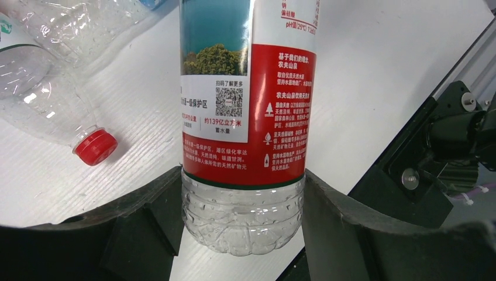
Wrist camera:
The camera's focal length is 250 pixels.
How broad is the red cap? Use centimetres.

Roughly 3 cm

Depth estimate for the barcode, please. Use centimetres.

Roughly 10 cm

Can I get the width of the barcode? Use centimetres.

Roughly 1 cm

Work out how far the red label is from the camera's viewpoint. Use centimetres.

Roughly 11 cm

